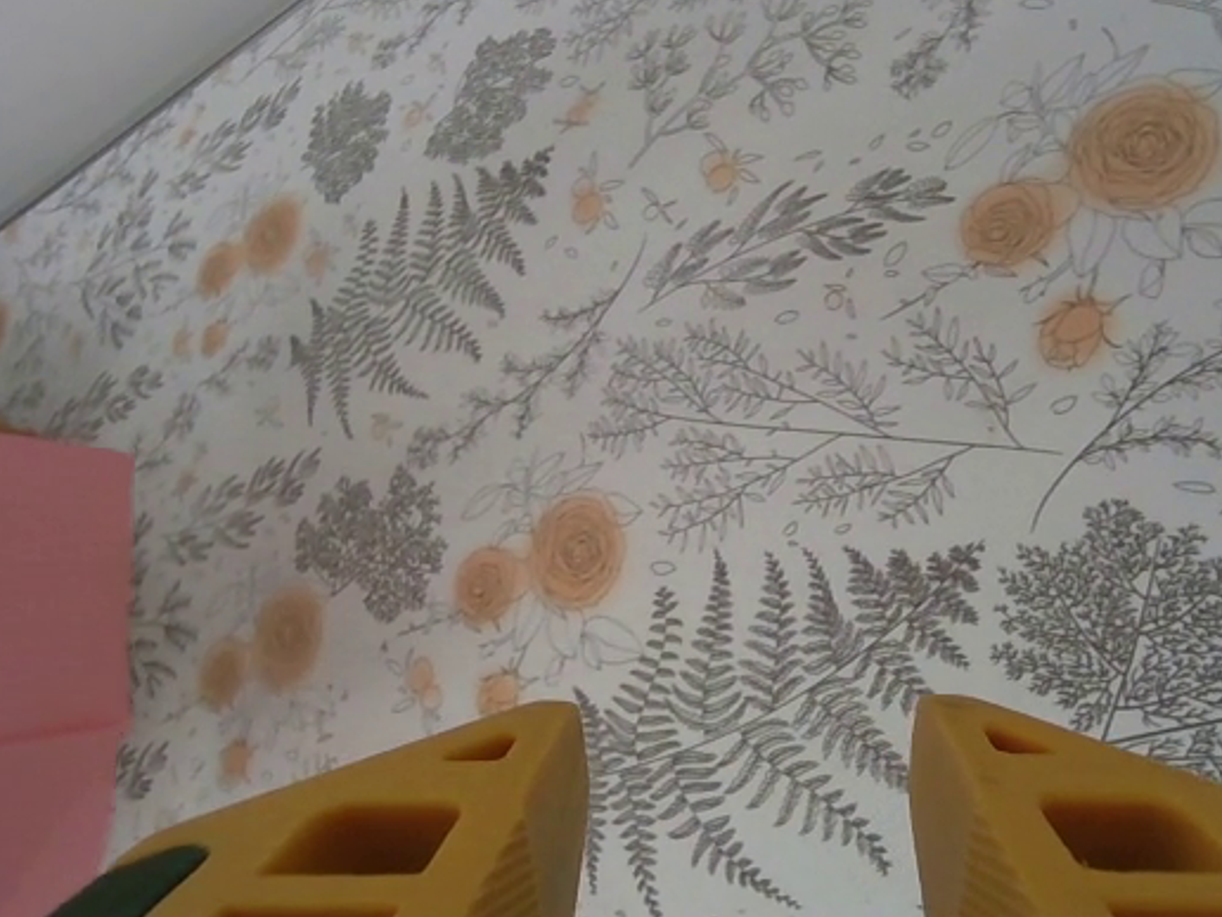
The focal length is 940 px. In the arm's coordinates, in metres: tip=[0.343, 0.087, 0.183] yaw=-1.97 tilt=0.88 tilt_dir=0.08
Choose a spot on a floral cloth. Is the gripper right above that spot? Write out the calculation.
Floral cloth: at (759, 292)
Going straight down, the gripper lands at: (1074, 714)
Gap right in the image ~ -0.086 m
Gap up in the image ~ 0.133 m
Image right, in the arm's axes = (cos(yaw), sin(yaw)) = (cos(-1.97), sin(-1.97)) = (-0.389, -0.921)
Image up, in the arm's axes = (-sin(yaw), cos(yaw)) = (0.921, -0.389)
Move = gap right * image right + gap up * image up = -0.086 * (-0.389, -0.921) + 0.133 * (0.921, -0.389) = (0.156, 0.027) m
Target = tip + move = (0.343, 0.087) + (0.156, 0.027) = (0.499, 0.114) m
Length of the move = sqrt(0.156**2 + 0.027**2) = 0.158 m
Lined up (within 0.02 m)? 0.158 >= 0.02, so no
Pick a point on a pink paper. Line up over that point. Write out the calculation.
Pink paper: at (27, 754)
Going straight down, the gripper lands at: (1074, 714)
Gap right in the image ~ -0.397 m
Gap up in the image ~ -0.017 m
Image right, in the arm's axes = (cos(yaw), sin(yaw)) = (cos(-1.97), sin(-1.97)) = (-0.389, -0.921)
Image up, in the arm's axes = (-sin(yaw), cos(yaw)) = (0.921, -0.389)
Move = gap right * image right + gap up * image up = -0.397 * (-0.389, -0.921) + (-0.017) * (0.921, -0.389) = (0.139, 0.372) m
Target = tip + move = (0.343, 0.087) + (0.139, 0.372) = (0.482, 0.459) m
Length of the move = sqrt(0.139**2 + 0.372**2) = 0.397 m
Lined up to begin with (within 0.02 m)? 0.397 >= 0.02, so no
